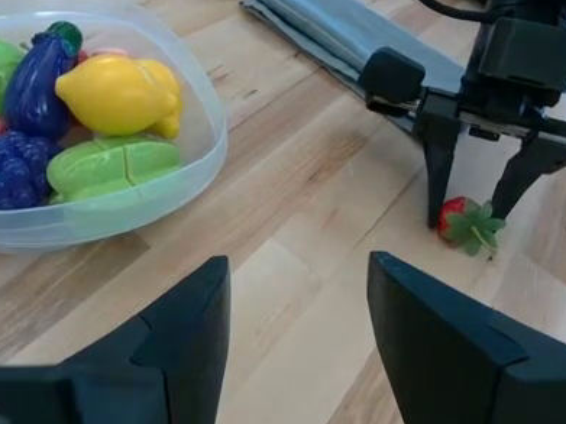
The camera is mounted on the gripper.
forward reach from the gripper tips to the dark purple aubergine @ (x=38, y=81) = 16 centimeters
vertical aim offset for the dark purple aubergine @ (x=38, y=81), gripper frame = up: 3 centimeters
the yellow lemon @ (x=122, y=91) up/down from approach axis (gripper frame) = up: 2 centimeters
